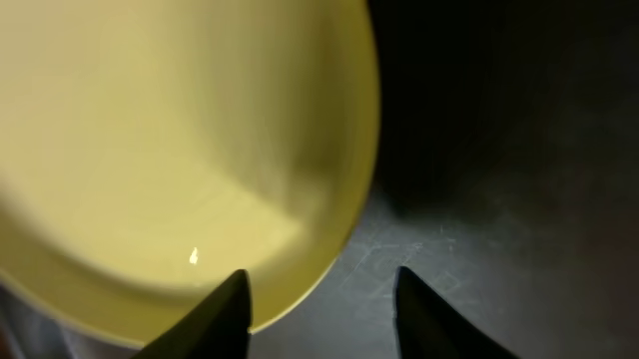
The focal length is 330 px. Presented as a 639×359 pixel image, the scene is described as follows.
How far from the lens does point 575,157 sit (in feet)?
0.327

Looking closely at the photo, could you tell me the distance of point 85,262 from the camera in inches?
5.85

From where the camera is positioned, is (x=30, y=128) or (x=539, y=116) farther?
(x=30, y=128)

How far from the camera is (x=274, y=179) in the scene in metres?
0.121

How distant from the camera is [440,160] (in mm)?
108

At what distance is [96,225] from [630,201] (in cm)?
20.1

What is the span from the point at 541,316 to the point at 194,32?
15.9 cm

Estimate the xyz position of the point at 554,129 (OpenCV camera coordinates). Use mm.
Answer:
(73, -15, 99)

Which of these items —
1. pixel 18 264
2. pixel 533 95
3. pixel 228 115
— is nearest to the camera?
pixel 533 95

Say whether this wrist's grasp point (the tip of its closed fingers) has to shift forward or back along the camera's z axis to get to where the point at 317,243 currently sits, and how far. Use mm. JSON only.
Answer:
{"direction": "forward", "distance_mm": 23}

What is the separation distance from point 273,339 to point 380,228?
7.3 cm

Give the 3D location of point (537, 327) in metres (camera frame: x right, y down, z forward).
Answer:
(0.080, 0.054, 0.116)

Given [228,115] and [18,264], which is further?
[18,264]

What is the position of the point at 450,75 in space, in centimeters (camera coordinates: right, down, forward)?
(4.2, -3.2, 10.1)

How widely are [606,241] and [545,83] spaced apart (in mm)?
56

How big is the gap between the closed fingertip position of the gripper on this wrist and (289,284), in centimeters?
2.6

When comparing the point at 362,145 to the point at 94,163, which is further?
the point at 94,163

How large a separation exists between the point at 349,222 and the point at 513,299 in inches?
2.64

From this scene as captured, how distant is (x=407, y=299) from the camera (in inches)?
3.04

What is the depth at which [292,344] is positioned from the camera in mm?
142

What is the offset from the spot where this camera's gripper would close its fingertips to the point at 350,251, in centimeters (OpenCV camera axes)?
(1.3, -0.6, 3.0)

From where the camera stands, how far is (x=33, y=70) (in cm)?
12.9

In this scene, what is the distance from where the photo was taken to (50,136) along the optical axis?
0.447 ft

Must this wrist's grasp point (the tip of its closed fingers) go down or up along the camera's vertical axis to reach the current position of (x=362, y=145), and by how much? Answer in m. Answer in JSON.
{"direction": "up", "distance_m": 0.046}

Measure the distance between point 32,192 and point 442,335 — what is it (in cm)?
17.6

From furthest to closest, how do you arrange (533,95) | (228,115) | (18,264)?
(18,264) > (228,115) > (533,95)

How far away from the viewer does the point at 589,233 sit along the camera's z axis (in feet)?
0.343
